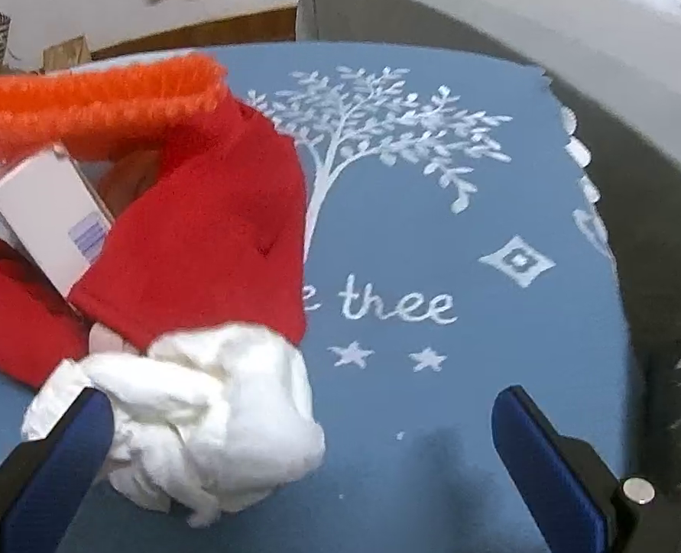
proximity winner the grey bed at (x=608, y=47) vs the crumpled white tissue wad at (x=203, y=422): The crumpled white tissue wad.
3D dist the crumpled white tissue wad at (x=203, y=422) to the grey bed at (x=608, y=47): 728mm.
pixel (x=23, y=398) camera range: 153mm.
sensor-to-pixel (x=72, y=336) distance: 142mm.
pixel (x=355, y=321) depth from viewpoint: 179mm.
